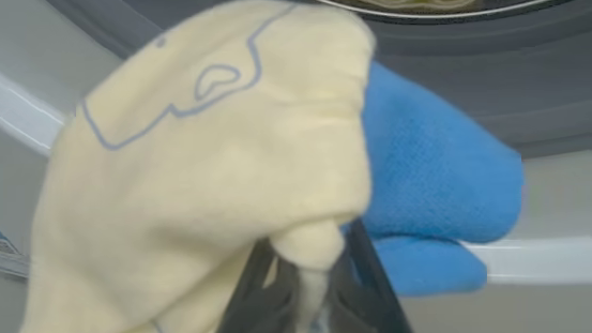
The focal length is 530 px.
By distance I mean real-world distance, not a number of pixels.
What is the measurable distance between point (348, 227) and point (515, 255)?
20.7cm

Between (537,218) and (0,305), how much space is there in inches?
18.07

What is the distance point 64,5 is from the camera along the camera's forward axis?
19.8 centimetres

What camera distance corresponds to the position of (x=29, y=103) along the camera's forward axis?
250 mm

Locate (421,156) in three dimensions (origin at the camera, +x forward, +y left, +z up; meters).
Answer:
(0.105, -0.025, 0.002)

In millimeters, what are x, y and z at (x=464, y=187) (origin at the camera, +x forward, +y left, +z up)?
(106, -34, -4)

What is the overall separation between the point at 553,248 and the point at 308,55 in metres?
0.217

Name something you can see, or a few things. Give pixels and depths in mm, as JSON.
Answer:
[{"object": "clothes", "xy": [197, 170], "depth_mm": 96}]

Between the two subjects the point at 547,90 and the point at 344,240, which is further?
the point at 547,90

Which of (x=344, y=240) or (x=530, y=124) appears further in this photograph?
(x=530, y=124)

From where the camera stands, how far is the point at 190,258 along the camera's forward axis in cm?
9.8

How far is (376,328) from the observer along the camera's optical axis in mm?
77

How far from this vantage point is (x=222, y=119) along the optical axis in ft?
0.321

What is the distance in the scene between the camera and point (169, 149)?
0.099 m

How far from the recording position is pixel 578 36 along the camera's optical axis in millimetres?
213

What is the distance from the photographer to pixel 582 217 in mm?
244
